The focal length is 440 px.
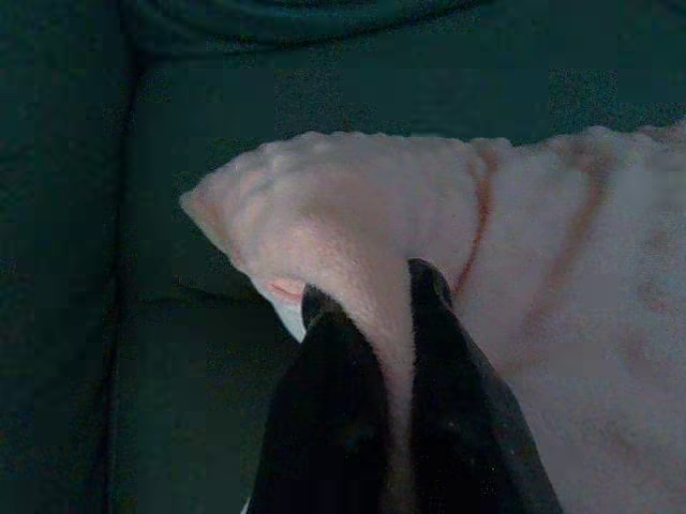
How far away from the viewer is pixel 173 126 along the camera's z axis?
13.57 inches

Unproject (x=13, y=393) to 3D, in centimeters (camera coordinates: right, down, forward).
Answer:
(-15.2, 6.3, 19.4)

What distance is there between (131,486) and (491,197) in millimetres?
229

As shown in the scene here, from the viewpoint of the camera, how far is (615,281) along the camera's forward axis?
0.340ft

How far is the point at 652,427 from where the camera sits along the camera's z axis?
7.8 centimetres

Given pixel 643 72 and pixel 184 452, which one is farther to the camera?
pixel 643 72

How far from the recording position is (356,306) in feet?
0.217

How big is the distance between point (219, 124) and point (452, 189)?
27.4 centimetres

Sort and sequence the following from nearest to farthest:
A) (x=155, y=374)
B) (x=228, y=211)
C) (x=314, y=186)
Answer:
(x=314, y=186)
(x=228, y=211)
(x=155, y=374)

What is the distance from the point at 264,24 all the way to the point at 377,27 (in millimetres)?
101

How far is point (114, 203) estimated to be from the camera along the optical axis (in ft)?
0.998

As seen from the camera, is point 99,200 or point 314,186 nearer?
point 314,186

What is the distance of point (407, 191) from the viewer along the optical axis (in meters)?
0.106

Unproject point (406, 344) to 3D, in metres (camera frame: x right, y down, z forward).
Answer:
(0.008, 0.013, 0.064)

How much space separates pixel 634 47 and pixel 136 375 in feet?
1.431

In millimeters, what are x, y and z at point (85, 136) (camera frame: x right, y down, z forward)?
(-179, -80, 291)

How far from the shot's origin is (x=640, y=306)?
3.83 inches

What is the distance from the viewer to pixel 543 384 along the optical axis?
0.087 metres

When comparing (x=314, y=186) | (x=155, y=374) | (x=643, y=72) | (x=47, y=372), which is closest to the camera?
(x=314, y=186)

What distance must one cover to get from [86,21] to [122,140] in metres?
0.089

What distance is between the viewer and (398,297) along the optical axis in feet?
0.221

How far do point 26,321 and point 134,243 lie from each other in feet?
0.312

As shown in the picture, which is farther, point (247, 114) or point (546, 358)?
point (247, 114)
